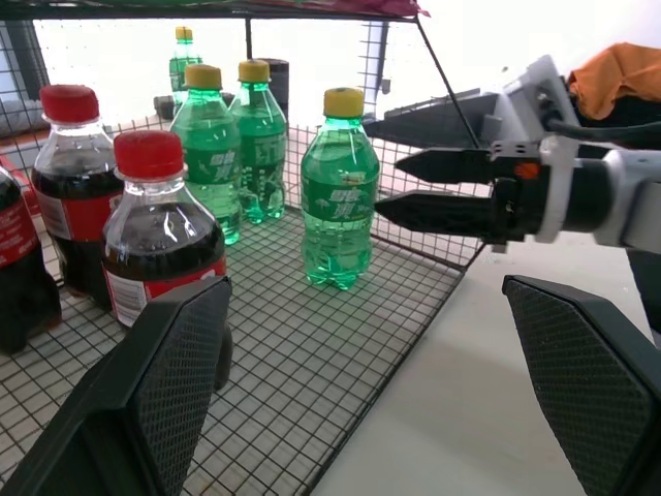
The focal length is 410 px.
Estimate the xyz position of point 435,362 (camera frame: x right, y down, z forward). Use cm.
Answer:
(7.4, 7.8, 28.5)

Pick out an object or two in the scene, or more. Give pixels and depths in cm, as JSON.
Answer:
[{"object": "bottle", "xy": [339, 196], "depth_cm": 29.8}]

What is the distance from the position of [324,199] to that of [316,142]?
0.04m

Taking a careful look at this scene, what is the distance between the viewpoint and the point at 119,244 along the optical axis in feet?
0.63

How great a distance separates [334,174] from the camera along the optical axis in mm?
292

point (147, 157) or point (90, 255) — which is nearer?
point (147, 157)

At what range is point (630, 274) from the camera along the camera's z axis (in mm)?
399

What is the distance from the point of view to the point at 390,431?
238mm

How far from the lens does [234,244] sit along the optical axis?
0.40 m

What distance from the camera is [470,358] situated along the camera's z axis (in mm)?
289

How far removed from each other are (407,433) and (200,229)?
0.16 m

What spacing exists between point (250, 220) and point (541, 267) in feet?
0.98

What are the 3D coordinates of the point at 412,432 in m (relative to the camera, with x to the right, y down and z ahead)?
(0.048, 0.107, 0.238)

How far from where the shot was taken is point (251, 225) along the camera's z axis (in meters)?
0.44

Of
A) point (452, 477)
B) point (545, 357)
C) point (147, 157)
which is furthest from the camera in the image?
point (452, 477)

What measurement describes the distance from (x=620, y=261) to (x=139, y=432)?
48.8 cm

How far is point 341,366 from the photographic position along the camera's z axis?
0.911ft

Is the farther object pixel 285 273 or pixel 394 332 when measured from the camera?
pixel 285 273
